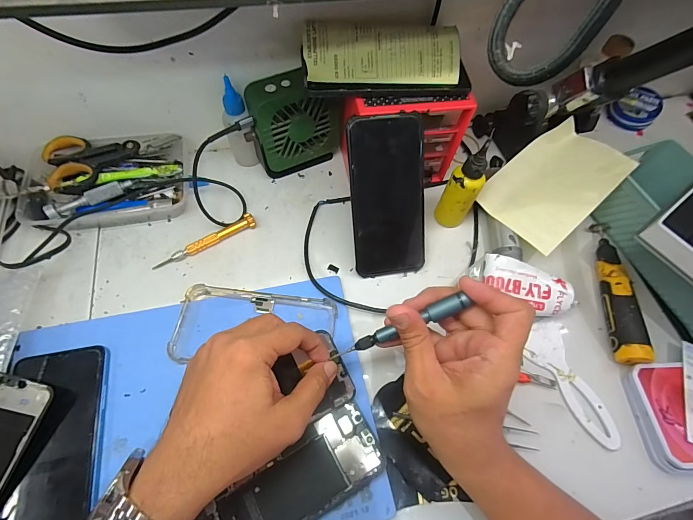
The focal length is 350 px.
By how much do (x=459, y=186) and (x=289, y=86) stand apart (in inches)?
8.14

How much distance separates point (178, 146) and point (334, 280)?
250 millimetres

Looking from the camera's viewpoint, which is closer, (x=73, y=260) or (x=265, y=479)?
(x=265, y=479)

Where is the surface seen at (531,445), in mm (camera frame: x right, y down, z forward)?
(170, 170, 323)

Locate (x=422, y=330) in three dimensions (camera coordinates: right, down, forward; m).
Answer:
(0.057, 0.052, 0.262)

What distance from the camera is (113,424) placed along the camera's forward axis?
0.30 meters

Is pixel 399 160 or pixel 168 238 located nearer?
pixel 399 160

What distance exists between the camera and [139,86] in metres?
0.38

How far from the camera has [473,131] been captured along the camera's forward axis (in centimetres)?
50.7

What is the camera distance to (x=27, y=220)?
1.208 feet

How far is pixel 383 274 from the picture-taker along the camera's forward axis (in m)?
0.40

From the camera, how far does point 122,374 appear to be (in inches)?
12.79

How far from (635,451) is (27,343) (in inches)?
22.76

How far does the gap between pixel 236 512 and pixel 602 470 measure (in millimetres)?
322

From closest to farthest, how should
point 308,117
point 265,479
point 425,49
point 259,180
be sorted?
point 265,479 < point 425,49 < point 308,117 < point 259,180

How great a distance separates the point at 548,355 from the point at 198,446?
33.3cm

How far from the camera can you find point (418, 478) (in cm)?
30.7

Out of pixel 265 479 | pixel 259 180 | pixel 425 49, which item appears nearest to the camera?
pixel 265 479

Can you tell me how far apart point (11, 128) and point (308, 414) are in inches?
16.95

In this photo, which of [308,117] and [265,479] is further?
[308,117]

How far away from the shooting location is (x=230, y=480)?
0.23 metres

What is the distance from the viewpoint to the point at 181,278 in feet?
1.25

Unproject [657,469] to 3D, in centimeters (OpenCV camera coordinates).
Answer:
(28.5, 19.2, 32.3)
